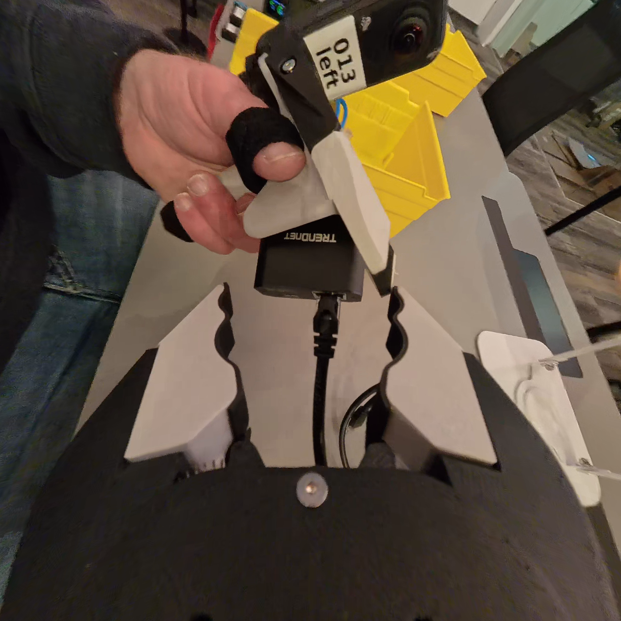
- i need the depth for pixel (458, 288)
(in centimeters)
= 42.4
- Does the camera see pixel (53, 269) at a greater distance than pixel (284, 283)?
= yes
- I want to know how far pixel (421, 142) is from the camera. (in centimeters)
= 39.2
- What distance is pixel (221, 54) from the camera at? (in centimeters)
= 44.2
- quick q: pixel (49, 147) under 10 centimetres from the cam?
= no
- What depth would a depth sensor at the camera report for pixel (480, 199)? (in centimeters)
= 56.2
- Length of the straight line joining pixel (49, 147) and pixel (221, 54)? (in centimeters)
= 41.4
